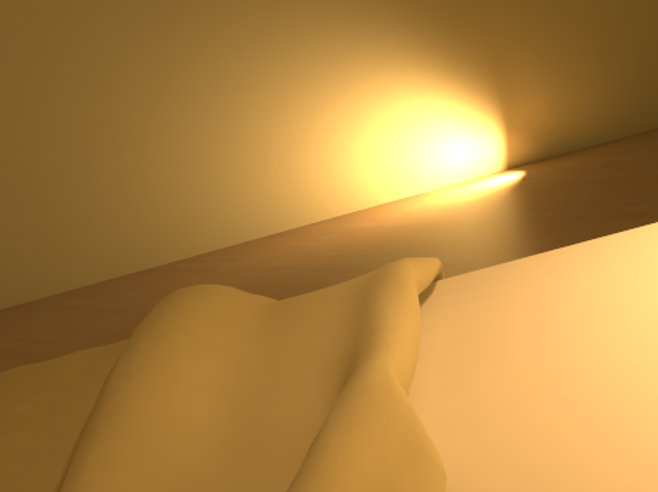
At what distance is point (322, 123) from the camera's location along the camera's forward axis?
479cm

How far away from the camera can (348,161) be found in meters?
4.82

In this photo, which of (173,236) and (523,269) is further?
(173,236)

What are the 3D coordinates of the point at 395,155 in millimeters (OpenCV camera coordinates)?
(249, -342, 4801)

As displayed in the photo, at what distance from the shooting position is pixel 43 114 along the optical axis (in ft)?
15.8

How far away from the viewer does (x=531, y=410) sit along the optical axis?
4.50 feet

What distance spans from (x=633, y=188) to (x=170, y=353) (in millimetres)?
2557

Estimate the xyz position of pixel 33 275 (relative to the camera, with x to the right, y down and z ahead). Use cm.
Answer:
(-118, 12, 498)

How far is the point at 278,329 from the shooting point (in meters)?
1.85

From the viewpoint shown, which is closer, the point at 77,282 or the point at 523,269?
the point at 523,269

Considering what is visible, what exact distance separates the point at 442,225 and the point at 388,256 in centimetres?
30

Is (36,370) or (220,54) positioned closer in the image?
(36,370)

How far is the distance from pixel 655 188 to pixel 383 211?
45.9 inches

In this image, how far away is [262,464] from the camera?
1.34m

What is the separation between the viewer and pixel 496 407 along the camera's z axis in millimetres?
1409

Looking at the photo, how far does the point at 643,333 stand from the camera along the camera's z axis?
4.94ft

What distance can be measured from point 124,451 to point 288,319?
1.94 feet

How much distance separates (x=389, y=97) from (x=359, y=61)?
0.17 m

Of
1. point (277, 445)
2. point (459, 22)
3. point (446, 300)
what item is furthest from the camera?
point (459, 22)

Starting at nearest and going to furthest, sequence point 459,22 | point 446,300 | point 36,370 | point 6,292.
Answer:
point 446,300 < point 36,370 < point 459,22 < point 6,292

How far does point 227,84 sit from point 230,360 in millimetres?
3165

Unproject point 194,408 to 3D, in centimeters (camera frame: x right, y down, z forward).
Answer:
(-16, 20, 150)

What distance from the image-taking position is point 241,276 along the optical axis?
4312 mm
